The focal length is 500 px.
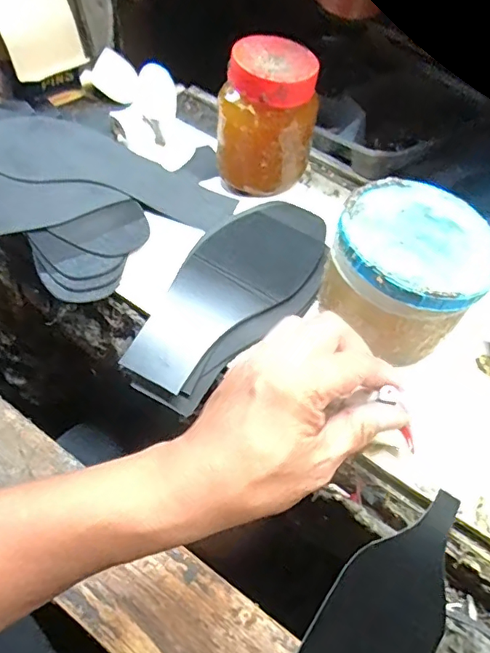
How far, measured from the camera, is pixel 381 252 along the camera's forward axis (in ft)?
1.001

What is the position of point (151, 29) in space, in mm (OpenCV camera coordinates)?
(-105, -335, 565)

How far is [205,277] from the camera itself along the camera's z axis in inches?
15.20

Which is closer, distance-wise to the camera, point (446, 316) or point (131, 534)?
point (131, 534)

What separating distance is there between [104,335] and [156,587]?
204mm

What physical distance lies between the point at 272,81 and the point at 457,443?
288 mm

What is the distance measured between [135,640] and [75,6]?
0.568 metres

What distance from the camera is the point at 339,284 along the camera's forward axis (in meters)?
0.344

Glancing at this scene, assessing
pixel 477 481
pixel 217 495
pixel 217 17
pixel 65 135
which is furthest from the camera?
pixel 217 17

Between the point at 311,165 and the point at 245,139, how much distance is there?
11.7 centimetres

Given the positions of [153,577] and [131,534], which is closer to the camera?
[131,534]

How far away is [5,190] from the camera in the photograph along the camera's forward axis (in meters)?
0.424

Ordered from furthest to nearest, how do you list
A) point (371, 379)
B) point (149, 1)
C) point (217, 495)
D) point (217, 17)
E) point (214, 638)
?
point (217, 17) → point (149, 1) → point (214, 638) → point (371, 379) → point (217, 495)

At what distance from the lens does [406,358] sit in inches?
14.03

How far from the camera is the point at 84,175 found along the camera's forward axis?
43.5cm

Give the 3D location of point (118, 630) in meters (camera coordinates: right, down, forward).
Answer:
(-0.093, 0.223, 0.368)

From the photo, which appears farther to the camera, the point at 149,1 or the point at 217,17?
the point at 217,17

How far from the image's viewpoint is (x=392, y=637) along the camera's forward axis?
234 mm

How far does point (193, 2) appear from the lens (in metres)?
0.585

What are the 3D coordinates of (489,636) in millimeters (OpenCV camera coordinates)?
(149, 189, 305)

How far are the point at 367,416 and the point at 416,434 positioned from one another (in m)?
0.072

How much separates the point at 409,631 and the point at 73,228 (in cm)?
35.4

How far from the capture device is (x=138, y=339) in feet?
1.161
